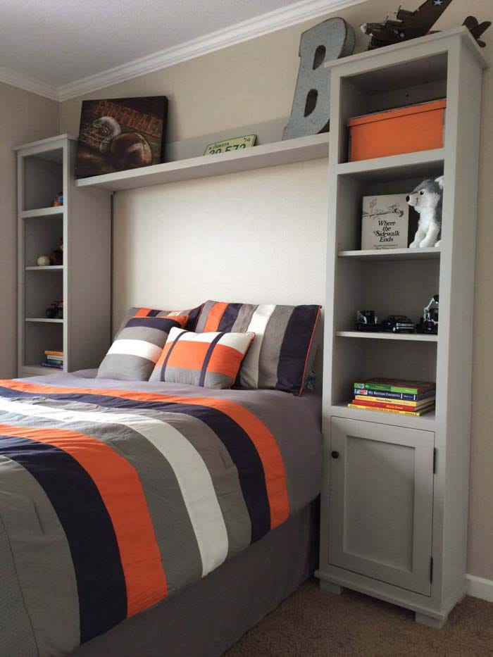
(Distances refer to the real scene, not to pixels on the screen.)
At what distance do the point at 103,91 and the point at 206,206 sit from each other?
1157 millimetres

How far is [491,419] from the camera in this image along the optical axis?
2176 mm

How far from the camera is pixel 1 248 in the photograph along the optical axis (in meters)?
3.48

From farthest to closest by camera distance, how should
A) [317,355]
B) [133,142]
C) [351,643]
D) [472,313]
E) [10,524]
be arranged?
[133,142]
[317,355]
[472,313]
[351,643]
[10,524]

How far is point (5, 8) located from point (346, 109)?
1.76 m

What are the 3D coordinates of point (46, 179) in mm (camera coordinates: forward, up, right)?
(3670, 967, -1304)

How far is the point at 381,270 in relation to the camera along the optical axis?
242cm

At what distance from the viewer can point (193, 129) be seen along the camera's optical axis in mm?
3078

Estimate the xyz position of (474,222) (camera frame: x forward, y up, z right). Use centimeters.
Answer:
(216, 41, 87)

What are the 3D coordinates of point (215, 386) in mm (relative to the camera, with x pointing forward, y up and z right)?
(2320, -238, -129)

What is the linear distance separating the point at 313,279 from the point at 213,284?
2.04ft

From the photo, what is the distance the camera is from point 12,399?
6.70 feet

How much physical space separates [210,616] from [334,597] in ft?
2.10

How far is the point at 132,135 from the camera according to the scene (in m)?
3.17

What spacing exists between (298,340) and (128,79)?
2034mm

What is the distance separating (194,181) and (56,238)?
1180mm

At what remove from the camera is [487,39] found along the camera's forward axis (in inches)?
84.8

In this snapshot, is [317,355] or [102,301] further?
[102,301]

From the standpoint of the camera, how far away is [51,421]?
1658mm

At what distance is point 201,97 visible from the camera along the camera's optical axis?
10.0ft

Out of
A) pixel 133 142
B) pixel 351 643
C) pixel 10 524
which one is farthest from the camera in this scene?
pixel 133 142

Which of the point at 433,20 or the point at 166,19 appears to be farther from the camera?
the point at 166,19

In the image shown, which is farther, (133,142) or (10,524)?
(133,142)
